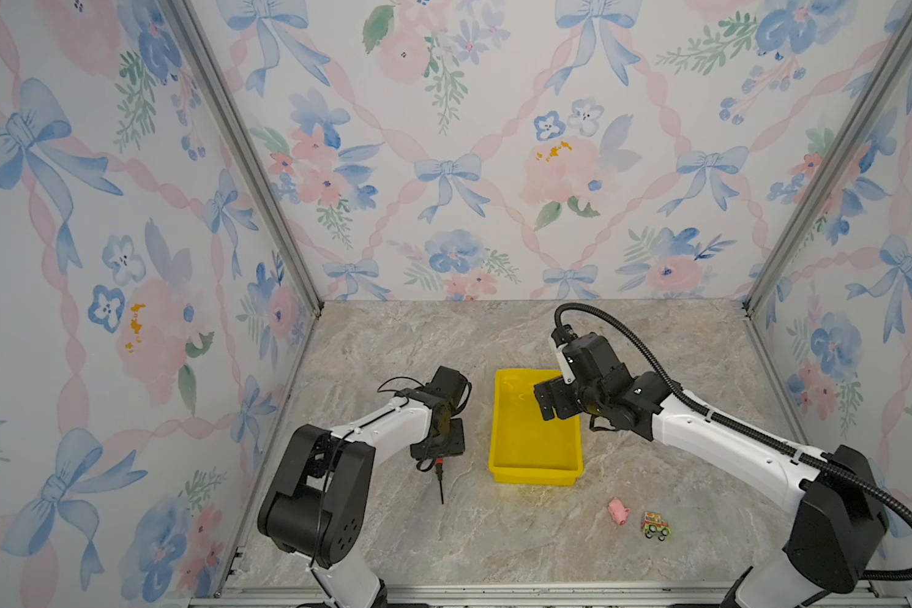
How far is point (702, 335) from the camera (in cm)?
116.2
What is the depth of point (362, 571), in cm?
61.5
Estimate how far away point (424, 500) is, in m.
0.895
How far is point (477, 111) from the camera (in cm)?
88.5
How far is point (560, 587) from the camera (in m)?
0.818
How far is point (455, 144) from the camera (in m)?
0.929
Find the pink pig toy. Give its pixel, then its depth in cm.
(616, 509), 86.0 cm
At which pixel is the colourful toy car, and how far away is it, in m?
(652, 525), 0.840 m
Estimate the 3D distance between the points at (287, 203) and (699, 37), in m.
0.882
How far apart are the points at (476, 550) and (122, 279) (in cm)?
69.3
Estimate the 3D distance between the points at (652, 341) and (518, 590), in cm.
65.7
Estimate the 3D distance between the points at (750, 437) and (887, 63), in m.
0.756
